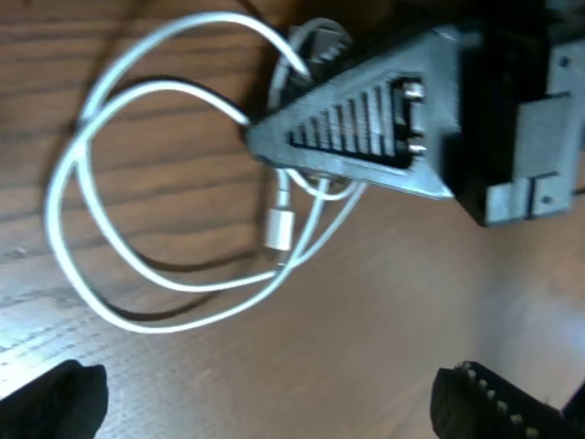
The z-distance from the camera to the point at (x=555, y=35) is 13.4 cm.
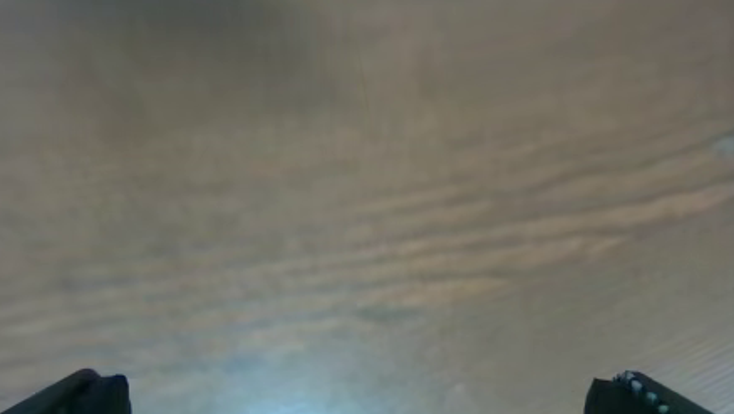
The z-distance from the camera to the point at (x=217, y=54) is 31.2 cm.
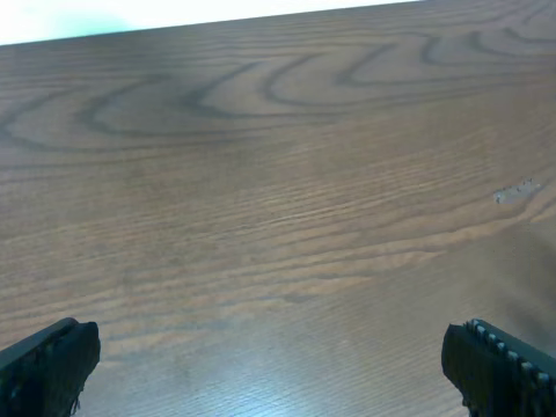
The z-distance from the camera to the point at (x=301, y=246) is 41.4 cm.
